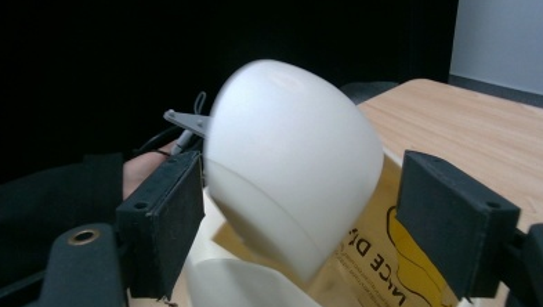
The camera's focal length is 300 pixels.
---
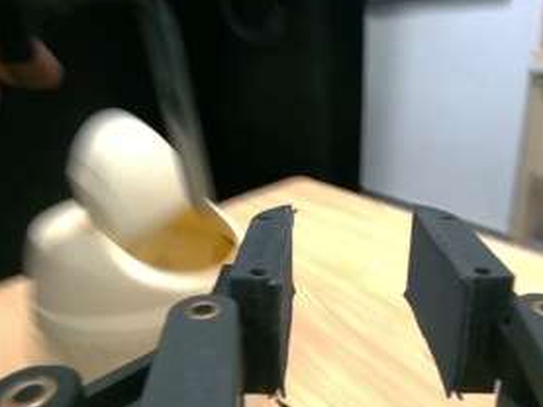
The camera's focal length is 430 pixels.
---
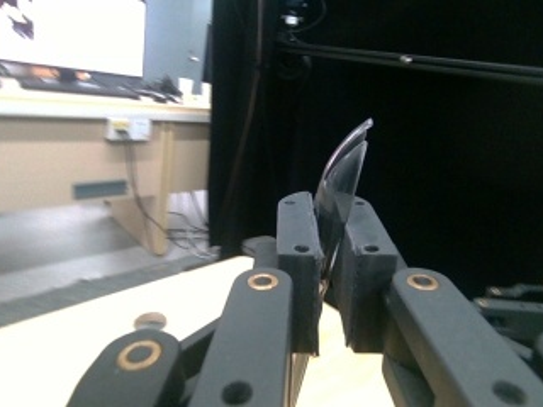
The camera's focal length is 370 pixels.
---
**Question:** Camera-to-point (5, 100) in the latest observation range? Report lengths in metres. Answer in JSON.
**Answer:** {"estimate_m": 1.188}

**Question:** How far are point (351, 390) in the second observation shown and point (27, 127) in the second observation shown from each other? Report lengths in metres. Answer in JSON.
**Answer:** {"estimate_m": 1.020}

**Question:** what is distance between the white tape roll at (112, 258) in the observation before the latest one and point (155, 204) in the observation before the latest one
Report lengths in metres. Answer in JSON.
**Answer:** {"estimate_m": 0.040}

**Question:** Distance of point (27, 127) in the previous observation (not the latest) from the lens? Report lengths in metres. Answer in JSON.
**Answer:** {"estimate_m": 1.066}

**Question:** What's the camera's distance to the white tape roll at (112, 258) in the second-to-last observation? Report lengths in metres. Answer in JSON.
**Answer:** {"estimate_m": 0.228}

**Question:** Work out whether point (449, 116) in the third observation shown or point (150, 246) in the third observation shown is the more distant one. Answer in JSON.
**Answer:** {"estimate": "point (150, 246) in the third observation shown"}

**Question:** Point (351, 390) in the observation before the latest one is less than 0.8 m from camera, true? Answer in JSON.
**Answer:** {"estimate": true}

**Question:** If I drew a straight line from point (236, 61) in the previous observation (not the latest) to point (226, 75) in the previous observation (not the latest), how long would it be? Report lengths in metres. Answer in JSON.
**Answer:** {"estimate_m": 0.065}

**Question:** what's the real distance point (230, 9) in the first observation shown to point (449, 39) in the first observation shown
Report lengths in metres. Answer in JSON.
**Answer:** {"estimate_m": 0.943}

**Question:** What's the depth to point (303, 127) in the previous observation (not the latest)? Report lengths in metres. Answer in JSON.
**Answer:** {"estimate_m": 1.671}

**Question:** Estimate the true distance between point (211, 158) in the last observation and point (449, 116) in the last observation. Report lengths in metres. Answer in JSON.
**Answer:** {"estimate_m": 0.877}

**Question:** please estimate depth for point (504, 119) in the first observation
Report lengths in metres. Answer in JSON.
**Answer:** {"estimate_m": 0.410}

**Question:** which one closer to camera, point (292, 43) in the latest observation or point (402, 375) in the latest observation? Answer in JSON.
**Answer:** {"estimate": "point (402, 375) in the latest observation"}

